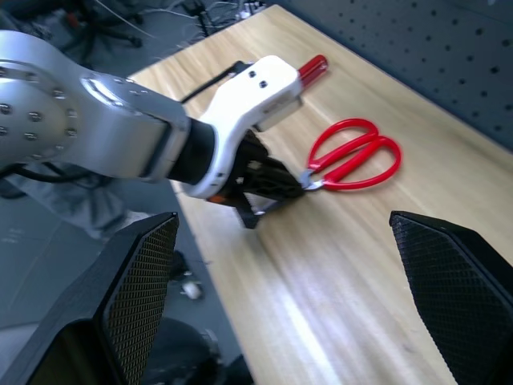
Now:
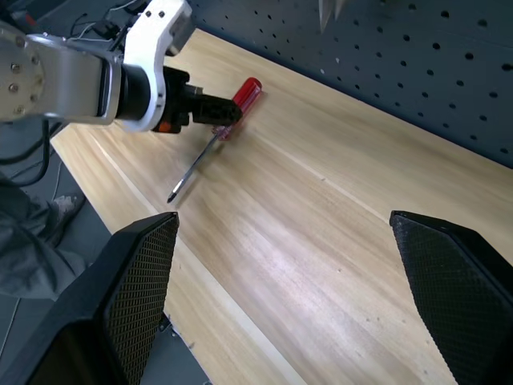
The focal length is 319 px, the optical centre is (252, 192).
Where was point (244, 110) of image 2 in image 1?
[307, 82]
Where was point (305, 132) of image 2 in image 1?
[358, 112]
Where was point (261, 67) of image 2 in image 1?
[332, 50]
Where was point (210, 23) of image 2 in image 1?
[294, 3]
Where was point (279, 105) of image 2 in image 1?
[340, 85]
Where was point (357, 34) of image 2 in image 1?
[432, 25]
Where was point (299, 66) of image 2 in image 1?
[368, 54]
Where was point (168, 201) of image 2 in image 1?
hidden
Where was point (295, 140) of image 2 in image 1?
[347, 117]
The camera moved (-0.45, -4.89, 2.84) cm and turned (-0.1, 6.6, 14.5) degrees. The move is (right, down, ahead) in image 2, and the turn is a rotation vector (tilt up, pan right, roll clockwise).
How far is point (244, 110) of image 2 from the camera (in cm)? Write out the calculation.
Match in image 1: (307, 82)
Lens distortion: small
Corrected for the turn = (307, 82) rotated by (0.1, -6.6, -14.5) degrees = (241, 77)
Parallax in y = 77 − 110 = -33 px
Pixels from centre = 77 − 192 = -115 px
Depth = (focal length × move down − pixels from centre × move ahead) ÷ parallax = (319 × (-4.89) − (-115) × 2.84) ÷ (-33) = (-1559.91 − (-326.6)) ÷ (-33) = -1233.31 ÷ (-33) = 37.4 cm
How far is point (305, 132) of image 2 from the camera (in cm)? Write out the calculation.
Match in image 1: (358, 112)
Lens distortion: small
Corrected for the turn = (358, 112) rotated by (0.1, -6.6, -14.5) degrees = (296, 95)
Parallax in y = 95 − 132 = -37 px
Pixels from centre = 95 − 192 = -97 px
Depth = (focal length × move down − pixels from centre × move ahead) ÷ parallax = (319 × (-4.89) − (-97) × 2.84) ÷ (-37) = (-1559.91 − (-275.48)) ÷ (-37) = -1284.43 ÷ (-37) = 34.7 cm
